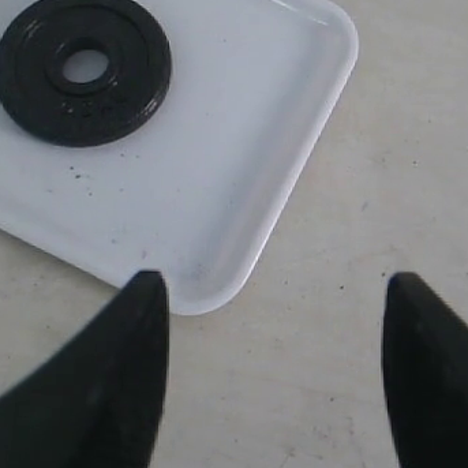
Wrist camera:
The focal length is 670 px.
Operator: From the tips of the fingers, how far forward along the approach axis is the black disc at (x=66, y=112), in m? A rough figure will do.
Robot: 0.23 m
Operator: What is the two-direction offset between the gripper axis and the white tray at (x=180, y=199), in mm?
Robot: 54 mm to the left, 79 mm down
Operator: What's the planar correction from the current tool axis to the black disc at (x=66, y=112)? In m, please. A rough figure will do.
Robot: 0.11 m to the left, 0.04 m down
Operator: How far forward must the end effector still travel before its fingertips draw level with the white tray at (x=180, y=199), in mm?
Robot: 213 mm
